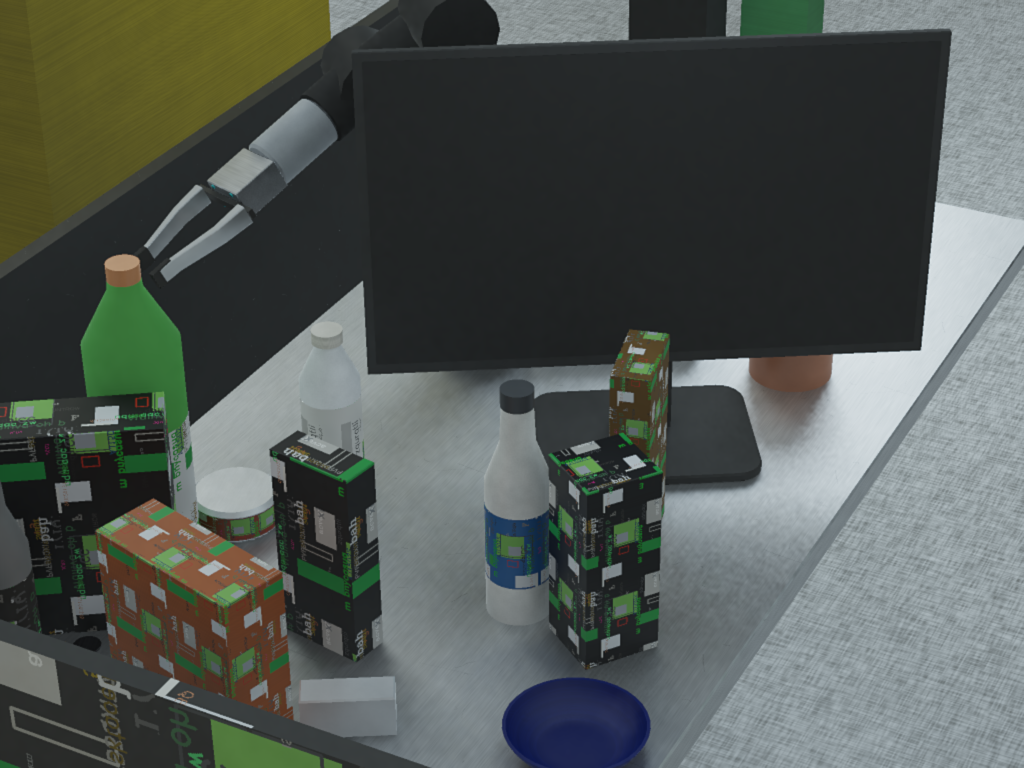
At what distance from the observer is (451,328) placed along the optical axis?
7.305 feet

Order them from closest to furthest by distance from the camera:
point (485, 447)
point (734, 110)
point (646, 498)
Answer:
point (646, 498) < point (734, 110) < point (485, 447)

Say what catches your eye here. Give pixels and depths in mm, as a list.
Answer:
- box [327,544]: 1963 mm

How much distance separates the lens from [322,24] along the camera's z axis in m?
3.720

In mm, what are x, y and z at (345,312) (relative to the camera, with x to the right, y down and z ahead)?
(-185, -79, 2542)

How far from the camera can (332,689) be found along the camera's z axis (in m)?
1.916

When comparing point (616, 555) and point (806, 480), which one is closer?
point (616, 555)

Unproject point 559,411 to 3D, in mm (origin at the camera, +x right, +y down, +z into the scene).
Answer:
(49, 28, 2342)

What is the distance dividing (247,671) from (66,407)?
0.334 metres

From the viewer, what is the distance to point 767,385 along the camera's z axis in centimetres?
239.6

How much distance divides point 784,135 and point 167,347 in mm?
606

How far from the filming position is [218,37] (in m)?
3.456

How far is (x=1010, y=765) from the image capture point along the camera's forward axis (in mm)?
2817

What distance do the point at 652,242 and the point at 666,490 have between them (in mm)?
244

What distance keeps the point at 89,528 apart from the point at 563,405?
22.10 inches

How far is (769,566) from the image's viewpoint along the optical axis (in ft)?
6.978

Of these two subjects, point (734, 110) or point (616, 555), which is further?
point (734, 110)

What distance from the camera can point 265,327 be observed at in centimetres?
285.0
